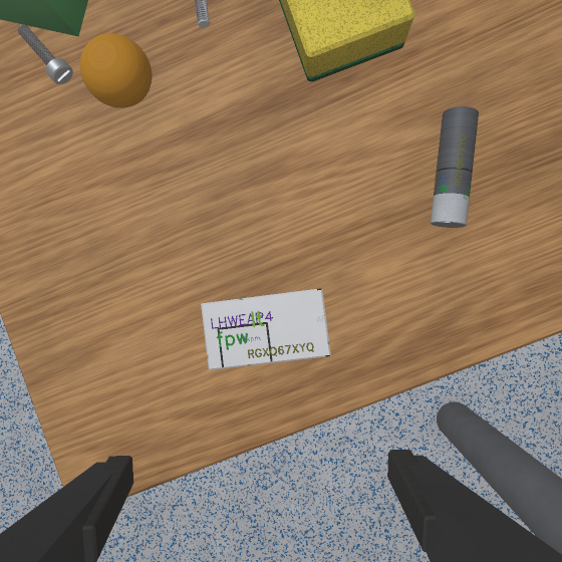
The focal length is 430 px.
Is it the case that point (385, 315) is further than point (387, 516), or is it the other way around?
point (387, 516)

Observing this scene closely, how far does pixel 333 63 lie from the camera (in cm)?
27.3

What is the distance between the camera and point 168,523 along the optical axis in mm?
1147

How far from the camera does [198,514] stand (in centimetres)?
114.1

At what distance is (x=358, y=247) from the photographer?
0.283 metres

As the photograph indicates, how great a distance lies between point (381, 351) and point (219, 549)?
1.101 metres

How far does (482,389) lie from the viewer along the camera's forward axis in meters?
1.093

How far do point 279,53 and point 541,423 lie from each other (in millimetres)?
1141

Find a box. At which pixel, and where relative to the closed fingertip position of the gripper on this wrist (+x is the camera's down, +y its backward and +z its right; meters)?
(265, 329), offset (-0.027, -0.097, -0.003)

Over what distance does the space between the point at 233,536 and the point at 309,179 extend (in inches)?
44.47

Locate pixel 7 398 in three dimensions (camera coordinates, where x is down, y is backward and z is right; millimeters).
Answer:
(323, -1190, -750)

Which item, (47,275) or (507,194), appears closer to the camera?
(507,194)

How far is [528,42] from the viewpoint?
0.278 meters

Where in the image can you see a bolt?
(54, 65)

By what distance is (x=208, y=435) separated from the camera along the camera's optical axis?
287mm

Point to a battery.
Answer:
(455, 167)

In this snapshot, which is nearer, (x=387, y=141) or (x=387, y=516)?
(x=387, y=141)

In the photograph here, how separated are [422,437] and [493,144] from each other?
98.1 centimetres

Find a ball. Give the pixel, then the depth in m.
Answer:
(115, 70), 0.257 m

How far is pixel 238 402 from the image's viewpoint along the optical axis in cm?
28.6

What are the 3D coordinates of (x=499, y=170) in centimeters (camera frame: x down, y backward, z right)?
(-7.1, -27.7, 13.9)
